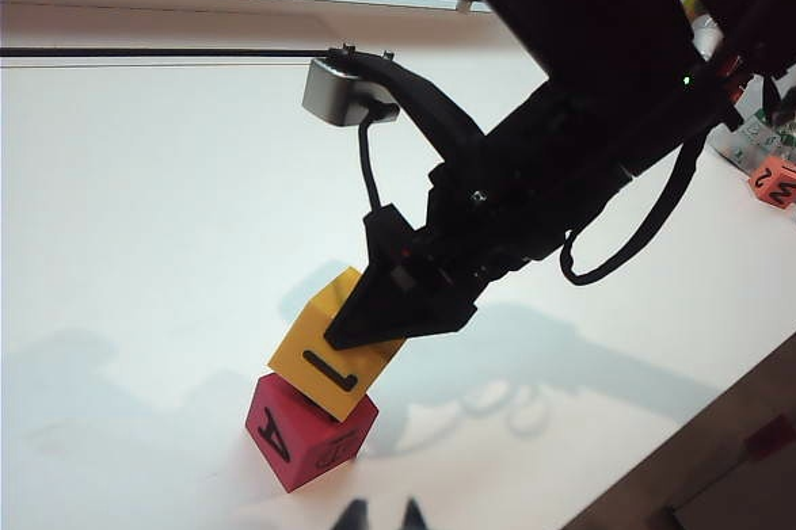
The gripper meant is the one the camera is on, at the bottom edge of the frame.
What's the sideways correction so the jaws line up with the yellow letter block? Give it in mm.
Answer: left: 50
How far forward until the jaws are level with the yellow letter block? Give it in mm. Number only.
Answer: 185
